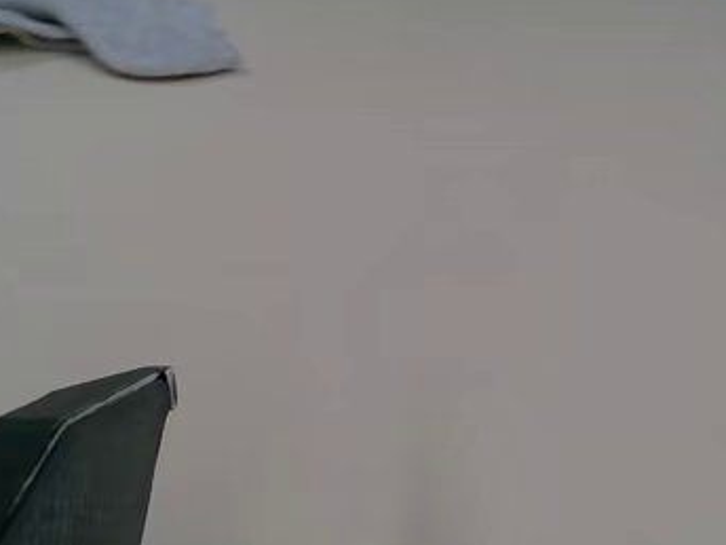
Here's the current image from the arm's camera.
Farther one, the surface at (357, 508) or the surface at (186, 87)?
The surface at (186, 87).
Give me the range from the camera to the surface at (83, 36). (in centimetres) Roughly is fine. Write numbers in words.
Thirty-nine centimetres.
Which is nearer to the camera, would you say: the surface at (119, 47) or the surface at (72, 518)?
The surface at (72, 518).
